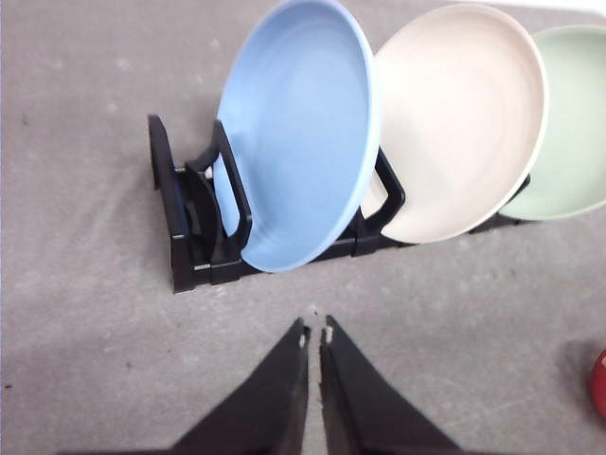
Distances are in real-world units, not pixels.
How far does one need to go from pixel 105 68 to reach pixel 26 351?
1.049 ft

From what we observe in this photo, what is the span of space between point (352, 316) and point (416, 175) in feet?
0.47

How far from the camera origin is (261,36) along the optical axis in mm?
354

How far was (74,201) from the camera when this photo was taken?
1.228ft

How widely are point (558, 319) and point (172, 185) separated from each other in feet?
1.24

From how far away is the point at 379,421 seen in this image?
0.249 feet

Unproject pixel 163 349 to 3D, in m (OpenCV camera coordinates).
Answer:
(-0.113, 0.091, 0.321)

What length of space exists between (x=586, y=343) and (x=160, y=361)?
38.4 centimetres

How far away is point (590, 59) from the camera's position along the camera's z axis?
1.425 ft

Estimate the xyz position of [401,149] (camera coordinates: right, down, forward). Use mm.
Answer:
(84, -75, 417)

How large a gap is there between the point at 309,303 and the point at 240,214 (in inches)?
4.06

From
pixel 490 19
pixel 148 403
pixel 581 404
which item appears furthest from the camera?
pixel 581 404

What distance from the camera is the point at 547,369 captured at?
0.39 meters

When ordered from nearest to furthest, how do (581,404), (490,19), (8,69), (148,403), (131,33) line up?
(148,403), (490,19), (581,404), (8,69), (131,33)

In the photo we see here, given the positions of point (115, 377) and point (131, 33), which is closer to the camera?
point (115, 377)

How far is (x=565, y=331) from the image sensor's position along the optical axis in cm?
41.5

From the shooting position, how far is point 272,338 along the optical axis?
0.34 metres

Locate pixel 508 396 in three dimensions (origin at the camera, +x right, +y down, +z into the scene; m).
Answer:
(0.162, 0.142, 0.361)

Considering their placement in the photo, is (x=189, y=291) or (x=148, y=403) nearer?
(x=148, y=403)

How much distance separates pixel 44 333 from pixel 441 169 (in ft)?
1.13

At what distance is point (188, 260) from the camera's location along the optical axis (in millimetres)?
317

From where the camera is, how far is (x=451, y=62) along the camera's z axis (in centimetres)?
39.0

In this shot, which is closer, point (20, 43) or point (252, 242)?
point (252, 242)
